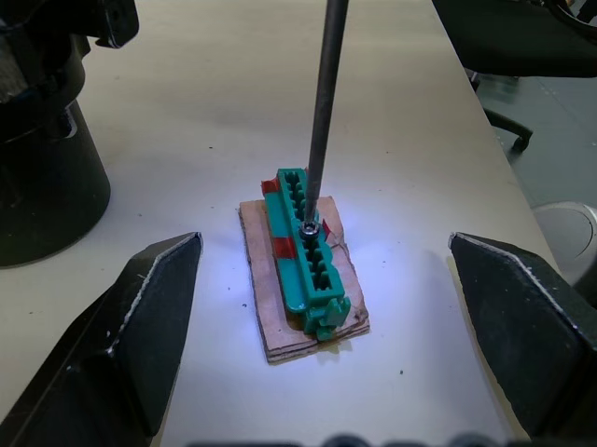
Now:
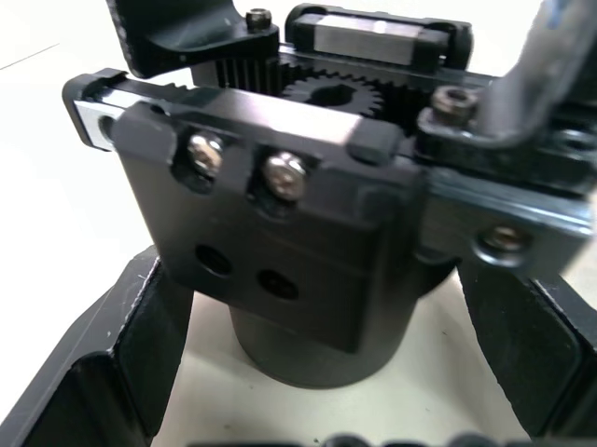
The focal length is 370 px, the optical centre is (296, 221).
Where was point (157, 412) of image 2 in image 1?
on the gripper
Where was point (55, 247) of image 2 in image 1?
out of view
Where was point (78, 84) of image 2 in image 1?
out of view
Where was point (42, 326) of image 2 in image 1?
out of view
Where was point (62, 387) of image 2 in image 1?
on the gripper
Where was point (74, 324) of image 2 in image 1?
on the gripper
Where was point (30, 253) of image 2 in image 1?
out of view
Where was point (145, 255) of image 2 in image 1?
on the gripper
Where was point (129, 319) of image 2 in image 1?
on the gripper
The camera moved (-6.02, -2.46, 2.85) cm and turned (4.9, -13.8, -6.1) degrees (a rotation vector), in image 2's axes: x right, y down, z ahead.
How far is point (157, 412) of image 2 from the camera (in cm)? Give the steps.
Match in image 1: it moves with the camera, so can't triangulate
Depth by eye ≈ 7.0 cm
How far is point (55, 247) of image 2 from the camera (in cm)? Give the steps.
Match in image 1: out of view, so can't triangulate
Depth by eye ≈ 11.7 cm
